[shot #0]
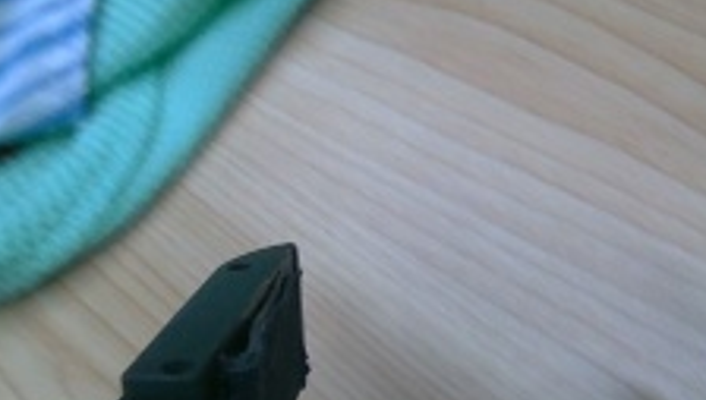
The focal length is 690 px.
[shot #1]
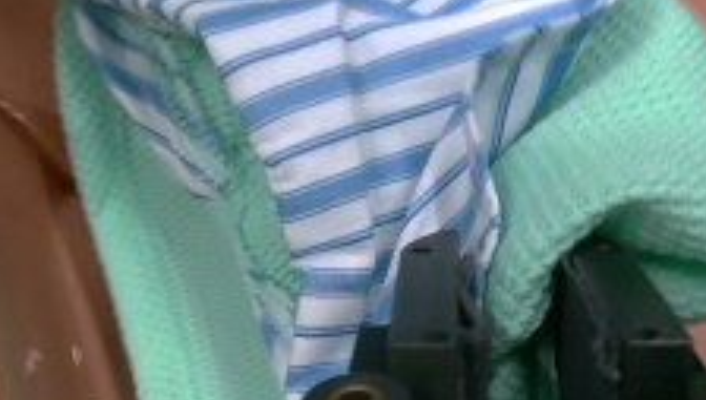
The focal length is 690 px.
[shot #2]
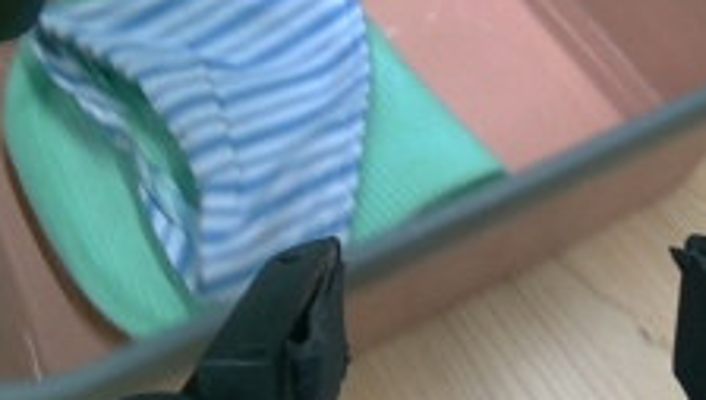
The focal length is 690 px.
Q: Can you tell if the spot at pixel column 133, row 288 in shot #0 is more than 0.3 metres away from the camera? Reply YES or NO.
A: NO
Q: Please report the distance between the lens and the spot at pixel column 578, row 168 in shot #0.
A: 0.141 metres
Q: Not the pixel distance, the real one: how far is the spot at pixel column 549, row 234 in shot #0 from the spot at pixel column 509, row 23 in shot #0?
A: 0.060 metres
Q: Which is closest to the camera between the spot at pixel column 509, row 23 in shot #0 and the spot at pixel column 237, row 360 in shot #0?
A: The spot at pixel column 237, row 360 in shot #0
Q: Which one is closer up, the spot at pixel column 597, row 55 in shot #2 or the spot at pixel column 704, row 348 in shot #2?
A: The spot at pixel column 704, row 348 in shot #2
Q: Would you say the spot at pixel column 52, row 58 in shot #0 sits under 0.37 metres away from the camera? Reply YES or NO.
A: YES
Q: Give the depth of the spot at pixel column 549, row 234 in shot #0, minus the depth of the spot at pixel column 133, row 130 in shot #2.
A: -0.108 metres
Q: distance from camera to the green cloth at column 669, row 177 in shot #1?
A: 0.087 metres
